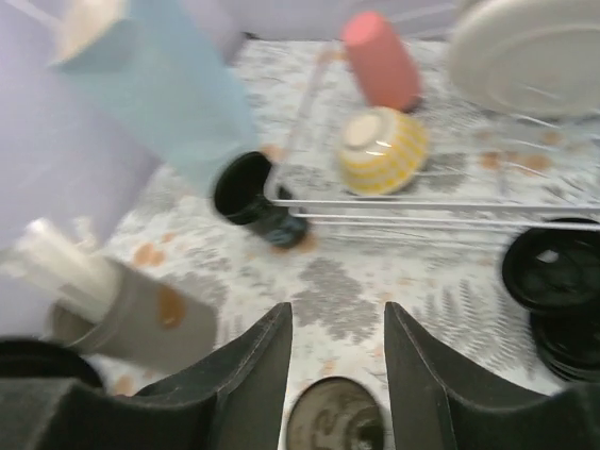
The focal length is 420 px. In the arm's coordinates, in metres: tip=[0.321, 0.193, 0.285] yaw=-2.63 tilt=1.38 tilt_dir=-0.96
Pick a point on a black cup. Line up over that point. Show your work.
Black cup: pixel (268, 220)
Spot straight below the gripper: (475, 412)
Error right in the image ≈ -0.190 m
Error up in the image ≈ 0.210 m
Image right, in the arm's axes = (cos(yaw), sin(yaw)) = (cos(-2.63), sin(-2.63)) = (-0.872, -0.490)
Image up, in the arm's axes = (-sin(yaw), cos(yaw)) = (0.490, -0.872)
Move = error right × image right + error up × image up = -0.190 × (-0.872, -0.490) + 0.210 × (0.490, -0.872) = (0.269, -0.090) m
New position = tip + move = (0.321, 0.193) + (0.269, -0.090) = (0.590, 0.103) m
Distance to move = √(0.269² + (-0.090)²) = 0.284 m
Lined up already (within 0.02 m)? 0.284 ≥ 0.02, so no
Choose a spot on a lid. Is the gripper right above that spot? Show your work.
Lid: pixel (559, 271)
Spot straight below the gripper: (475, 412)
Error right in the image ≈ 0.090 m
Error up in the image ≈ 0.095 m
Image right, in the arm's axes = (cos(yaw), sin(yaw)) = (cos(-2.63), sin(-2.63)) = (-0.872, -0.490)
Image up, in the arm's axes = (-sin(yaw), cos(yaw)) = (0.490, -0.872)
Move = error right × image right + error up × image up = 0.090 × (-0.872, -0.490) + 0.095 × (0.490, -0.872) = (-0.032, -0.127) m
New position = tip + move = (0.321, 0.193) + (-0.032, -0.127) = (0.289, 0.066) m
Distance to move = √((-0.032)² + (-0.127)²) = 0.131 m
Lined up (within 0.02 m)? 0.131 ≥ 0.02, so no
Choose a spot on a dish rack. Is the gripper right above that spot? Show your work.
Dish rack: pixel (502, 175)
Spot straight below the gripper: (475, 412)
Error right in the image ≈ 0.064 m
Error up in the image ≈ 0.246 m
Image right, in the arm's axes = (cos(yaw), sin(yaw)) = (cos(-2.63), sin(-2.63)) = (-0.872, -0.490)
Image up, in the arm's axes = (-sin(yaw), cos(yaw)) = (0.490, -0.872)
Move = error right × image right + error up × image up = 0.064 × (-0.872, -0.490) + 0.246 × (0.490, -0.872) = (0.065, -0.246) m
New position = tip + move = (0.321, 0.193) + (0.065, -0.246) = (0.386, -0.053) m
Distance to move = √(0.065² + (-0.246)²) = 0.254 m
Lined up (within 0.02 m)? 0.254 ≥ 0.02, so no
